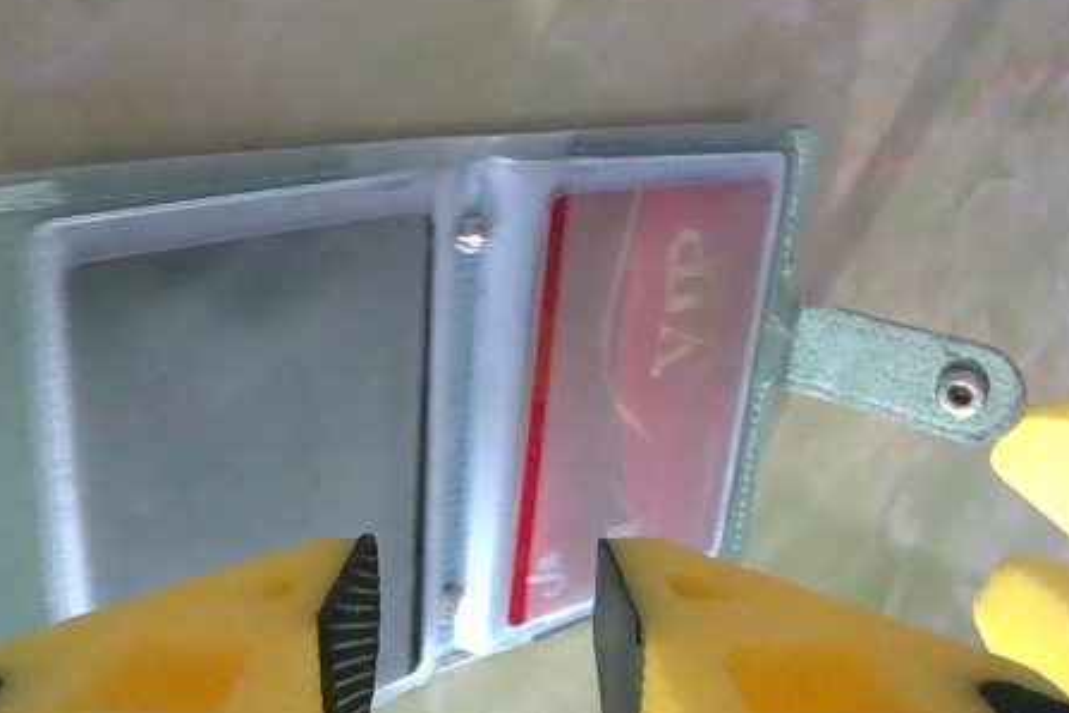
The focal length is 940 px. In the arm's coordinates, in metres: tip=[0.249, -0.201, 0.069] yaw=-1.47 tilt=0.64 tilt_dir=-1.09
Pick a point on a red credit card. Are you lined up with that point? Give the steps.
Red credit card: pixel (651, 278)
Going straight down, the gripper lands at: (291, 359)
Gap right in the image ≈ 0.070 m
Gap up in the image ≈ -0.001 m
Image right, in the arm's axes = (cos(yaw), sin(yaw)) = (cos(-1.47), sin(-1.47)) = (0.101, -0.995)
Image up, in the arm's axes = (-sin(yaw), cos(yaw)) = (0.995, 0.101)
Move = gap right * image right + gap up * image up = 0.070 * (0.101, -0.995) + (-0.001) * (0.995, 0.101) = (0.006, -0.070) m
Goal = tip + move = (0.249, -0.201) + (0.006, -0.070) = (0.255, -0.271) m
Length of the move = sqrt(0.006^2 + (-0.070)^2) = 0.070 m
Lined up (within 0.02 m)? 0.070 >= 0.02, so no
